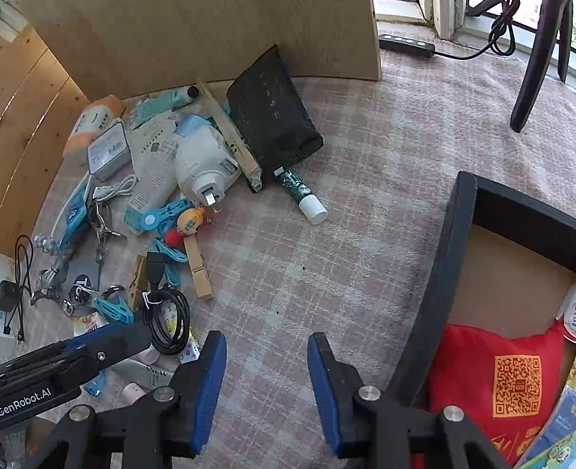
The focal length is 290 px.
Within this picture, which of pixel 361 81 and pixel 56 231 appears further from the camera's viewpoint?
pixel 56 231

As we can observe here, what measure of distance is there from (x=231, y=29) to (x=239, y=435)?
38.9cm

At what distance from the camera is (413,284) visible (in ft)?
0.62

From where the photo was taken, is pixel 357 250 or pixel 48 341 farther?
pixel 48 341

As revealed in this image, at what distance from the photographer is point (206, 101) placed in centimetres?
30.5

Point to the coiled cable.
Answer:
(169, 322)

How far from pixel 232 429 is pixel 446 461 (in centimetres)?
19.3

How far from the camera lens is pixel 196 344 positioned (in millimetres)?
218

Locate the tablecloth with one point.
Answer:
(360, 185)

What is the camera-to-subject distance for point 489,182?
15.0 centimetres

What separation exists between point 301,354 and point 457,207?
0.14 m

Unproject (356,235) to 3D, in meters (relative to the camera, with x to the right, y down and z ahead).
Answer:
(0.052, 0.000, 0.215)

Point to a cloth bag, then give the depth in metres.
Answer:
[496, 374], 0.116 metres

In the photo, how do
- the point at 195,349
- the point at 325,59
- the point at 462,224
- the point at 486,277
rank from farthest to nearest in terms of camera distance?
1. the point at 325,59
2. the point at 195,349
3. the point at 486,277
4. the point at 462,224

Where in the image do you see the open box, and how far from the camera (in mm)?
[461, 242], 144 mm

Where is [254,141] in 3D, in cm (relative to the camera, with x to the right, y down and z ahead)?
(-2.8, -8.2, 24.4)

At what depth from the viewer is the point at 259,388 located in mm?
197

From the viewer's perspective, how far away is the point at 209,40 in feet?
0.91

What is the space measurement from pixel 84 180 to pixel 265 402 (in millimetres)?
384

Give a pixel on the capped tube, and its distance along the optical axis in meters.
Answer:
(305, 197), 0.221 meters

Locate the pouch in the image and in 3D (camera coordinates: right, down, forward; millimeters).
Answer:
[272, 112], at (-12, -107, 238)

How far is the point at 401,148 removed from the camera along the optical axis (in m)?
0.23

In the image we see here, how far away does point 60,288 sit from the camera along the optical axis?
0.30 m
